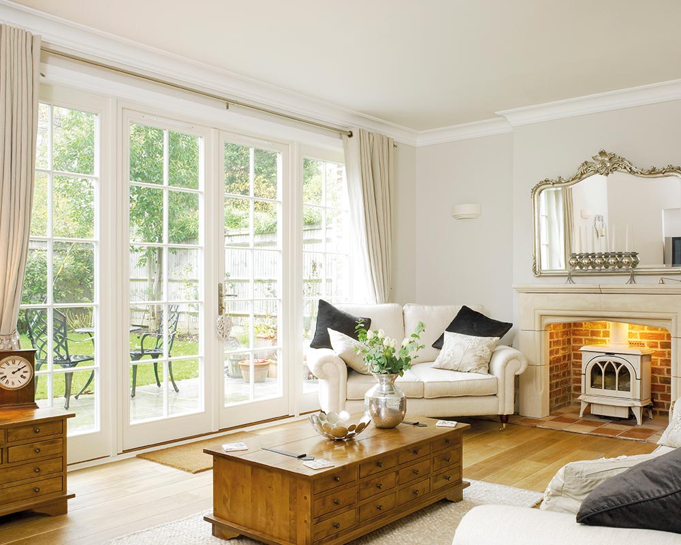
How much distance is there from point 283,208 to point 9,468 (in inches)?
116

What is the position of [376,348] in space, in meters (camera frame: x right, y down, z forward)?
(0.19, 0.39, 3.27)

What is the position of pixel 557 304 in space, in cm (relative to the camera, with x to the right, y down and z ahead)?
(183, 27, 535)

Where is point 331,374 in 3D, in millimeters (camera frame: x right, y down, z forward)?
(-63, 750, 4680)

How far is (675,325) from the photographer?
4773mm

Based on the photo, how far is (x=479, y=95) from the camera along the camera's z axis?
5.19 meters

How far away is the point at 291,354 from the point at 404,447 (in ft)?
8.11

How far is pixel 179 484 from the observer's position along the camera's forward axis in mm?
3652

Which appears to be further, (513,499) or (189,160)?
(189,160)

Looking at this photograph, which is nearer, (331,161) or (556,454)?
(556,454)

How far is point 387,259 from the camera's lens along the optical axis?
602 cm

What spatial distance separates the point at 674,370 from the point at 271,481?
351cm

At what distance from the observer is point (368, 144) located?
584cm

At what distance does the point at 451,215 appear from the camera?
6324 millimetres

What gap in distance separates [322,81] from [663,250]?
2.95m

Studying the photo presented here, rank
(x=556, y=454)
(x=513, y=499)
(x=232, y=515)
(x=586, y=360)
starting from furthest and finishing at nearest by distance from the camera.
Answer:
(x=586, y=360) → (x=556, y=454) → (x=513, y=499) → (x=232, y=515)

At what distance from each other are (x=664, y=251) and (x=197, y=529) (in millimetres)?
3985

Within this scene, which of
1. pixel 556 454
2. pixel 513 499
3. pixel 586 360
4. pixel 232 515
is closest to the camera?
pixel 232 515

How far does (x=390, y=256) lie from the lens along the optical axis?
6094 millimetres

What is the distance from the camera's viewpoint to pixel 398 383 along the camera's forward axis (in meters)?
4.73

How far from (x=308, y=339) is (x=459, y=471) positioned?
241 cm

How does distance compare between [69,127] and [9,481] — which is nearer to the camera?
[9,481]

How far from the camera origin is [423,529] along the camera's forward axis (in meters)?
2.96
